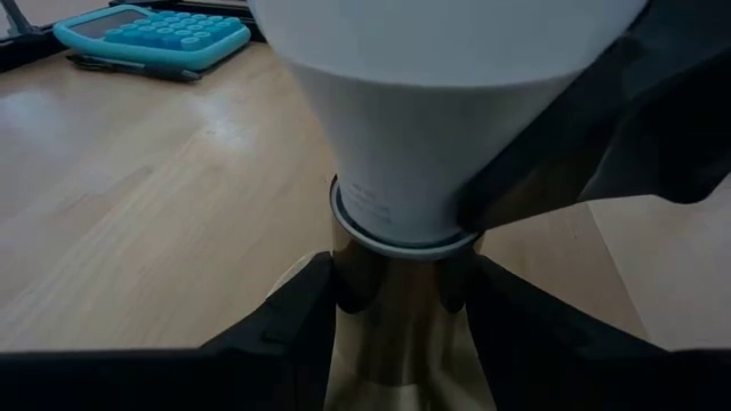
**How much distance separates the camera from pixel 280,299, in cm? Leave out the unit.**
7.5

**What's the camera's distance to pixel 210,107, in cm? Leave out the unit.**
29.1

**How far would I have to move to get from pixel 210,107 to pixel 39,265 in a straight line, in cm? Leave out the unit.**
16.6

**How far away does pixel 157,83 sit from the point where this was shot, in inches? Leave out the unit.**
12.6

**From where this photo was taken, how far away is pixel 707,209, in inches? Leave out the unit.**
8.7

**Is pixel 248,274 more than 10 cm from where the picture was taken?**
yes

